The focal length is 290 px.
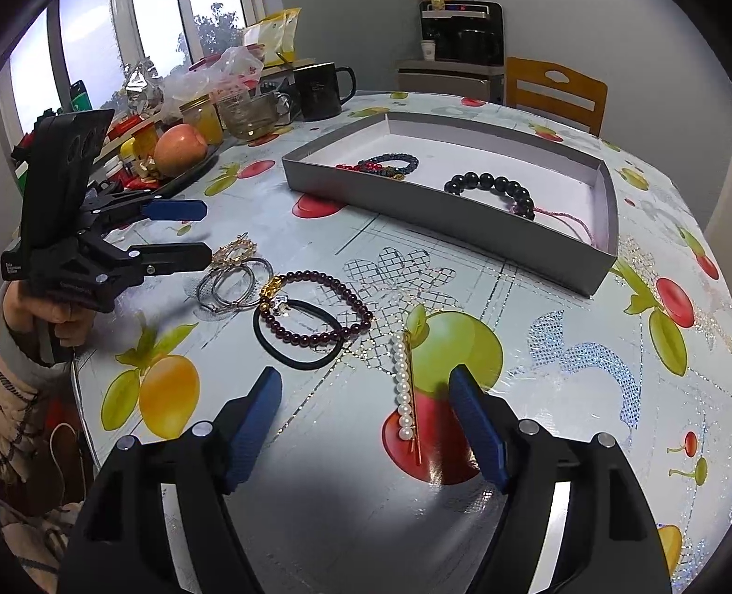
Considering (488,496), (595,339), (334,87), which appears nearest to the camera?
(488,496)

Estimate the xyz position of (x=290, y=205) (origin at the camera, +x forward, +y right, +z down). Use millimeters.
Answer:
(256, -71, -86)

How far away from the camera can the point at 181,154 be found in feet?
1.081

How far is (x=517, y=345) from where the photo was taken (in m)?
0.136

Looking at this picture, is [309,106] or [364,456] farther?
[309,106]

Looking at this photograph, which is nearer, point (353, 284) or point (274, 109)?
point (353, 284)

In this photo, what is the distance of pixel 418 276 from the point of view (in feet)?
0.579

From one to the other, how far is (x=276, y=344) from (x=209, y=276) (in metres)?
0.095

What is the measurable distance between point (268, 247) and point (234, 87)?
564 millimetres

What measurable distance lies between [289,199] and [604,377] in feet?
0.957

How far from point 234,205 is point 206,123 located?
36.0cm

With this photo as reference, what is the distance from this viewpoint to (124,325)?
0.587 feet

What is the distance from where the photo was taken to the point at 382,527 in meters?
0.088

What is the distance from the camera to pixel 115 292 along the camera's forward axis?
109 millimetres

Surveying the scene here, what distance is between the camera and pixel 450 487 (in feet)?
0.315

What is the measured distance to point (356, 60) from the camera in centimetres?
109.0

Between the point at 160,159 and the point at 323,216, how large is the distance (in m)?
0.327

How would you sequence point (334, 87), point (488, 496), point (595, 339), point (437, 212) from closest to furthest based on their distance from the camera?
point (488, 496) → point (595, 339) → point (437, 212) → point (334, 87)

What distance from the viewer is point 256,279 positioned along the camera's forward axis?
19.1 cm

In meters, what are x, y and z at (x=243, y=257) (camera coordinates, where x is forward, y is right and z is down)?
(0.208, -0.095, -0.031)

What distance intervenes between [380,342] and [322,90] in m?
0.504

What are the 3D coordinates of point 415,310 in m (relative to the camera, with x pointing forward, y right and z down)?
(0.159, 0.027, 0.008)

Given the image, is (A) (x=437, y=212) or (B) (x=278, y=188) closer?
(A) (x=437, y=212)
